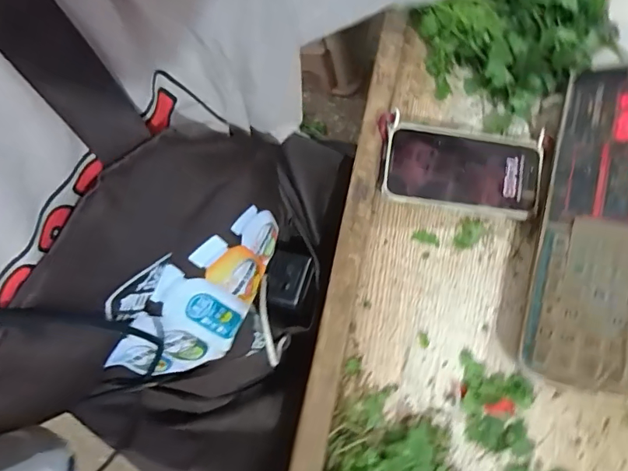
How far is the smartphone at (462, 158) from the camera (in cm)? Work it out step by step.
Edge pixels: (383, 151), (541, 177)
True size across the view ≈ 17.0 cm
Size in the image = √((541 − 383)² + (177 − 151)²) = 160 px
Focal length ≈ 460 px
Depth = focal length × true size / size in the image = 460 × 17.0 / 160 = 48.9 cm
